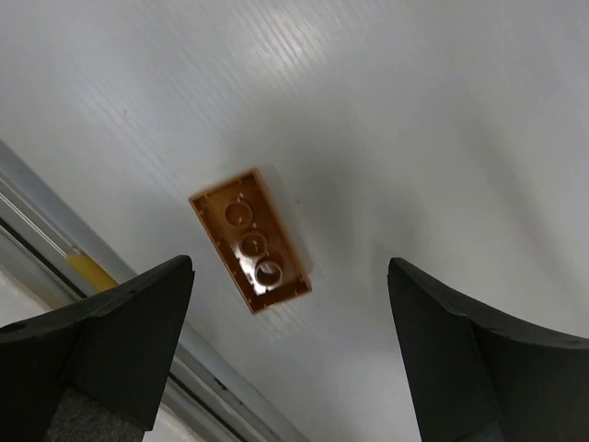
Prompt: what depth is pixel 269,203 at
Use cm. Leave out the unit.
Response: 16

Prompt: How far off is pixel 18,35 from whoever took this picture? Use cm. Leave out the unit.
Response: 14

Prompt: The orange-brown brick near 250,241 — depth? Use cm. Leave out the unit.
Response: 17

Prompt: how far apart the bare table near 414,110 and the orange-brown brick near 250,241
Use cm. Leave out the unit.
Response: 9

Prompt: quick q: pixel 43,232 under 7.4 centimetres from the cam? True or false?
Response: False

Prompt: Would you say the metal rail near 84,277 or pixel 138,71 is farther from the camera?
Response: metal rail near 84,277

